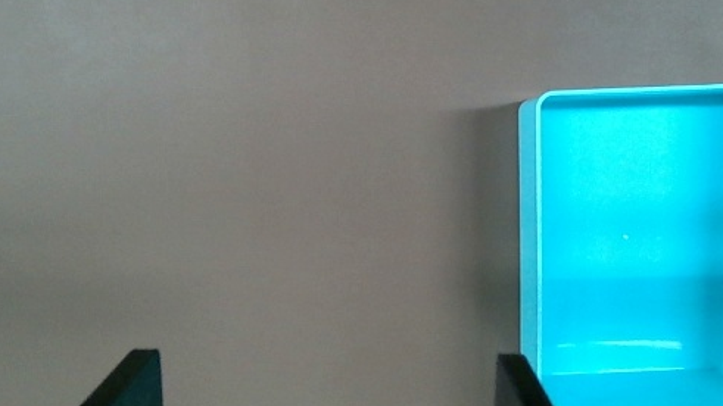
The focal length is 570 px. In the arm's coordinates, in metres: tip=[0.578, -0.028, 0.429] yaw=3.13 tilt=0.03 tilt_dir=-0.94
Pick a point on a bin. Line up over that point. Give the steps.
Bin: pixel (664, 90)
Spot straight below the gripper: (365, 176)
Gap right in the image ≈ 0.263 m
Gap up in the image ≈ 0.085 m
Image right, in the arm's axes = (cos(yaw), sin(yaw)) = (cos(3.13), sin(3.13)) = (-1.000, 0.012)
Image up, in the arm's axes = (-sin(yaw), cos(yaw)) = (-0.012, -1.000)
Move = gap right · image right + gap up · image up = 0.263 · (-1.000, 0.012) + 0.085 · (-0.012, -1.000) = (-0.264, -0.082) m
Target = tip + move = (0.578, -0.028) + (-0.264, -0.082) = (0.314, -0.110) m
Length of the move = √((-0.264)² + (-0.082)²) = 0.276 m
Lined up to begin with (within 0.02 m)? 0.276 ≥ 0.02, so no
